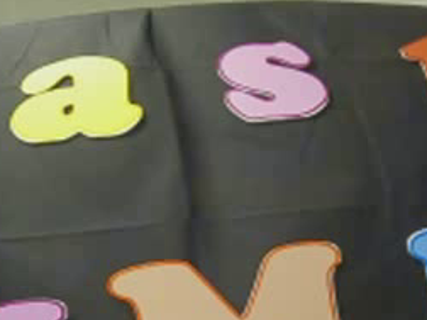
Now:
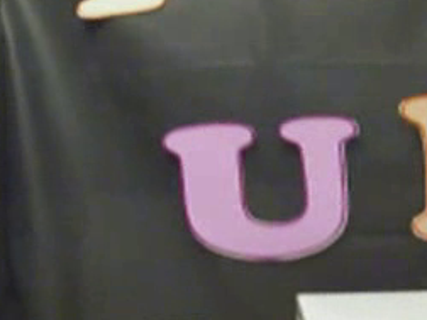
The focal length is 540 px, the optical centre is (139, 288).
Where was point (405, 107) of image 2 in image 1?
[117, 282]
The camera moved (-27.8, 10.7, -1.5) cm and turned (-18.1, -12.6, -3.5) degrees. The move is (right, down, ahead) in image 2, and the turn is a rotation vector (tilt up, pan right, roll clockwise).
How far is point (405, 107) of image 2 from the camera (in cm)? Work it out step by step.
Match in image 1: (117, 282)
Lens distortion: too large to triangulate
Estimated depth ~ 74.8 cm
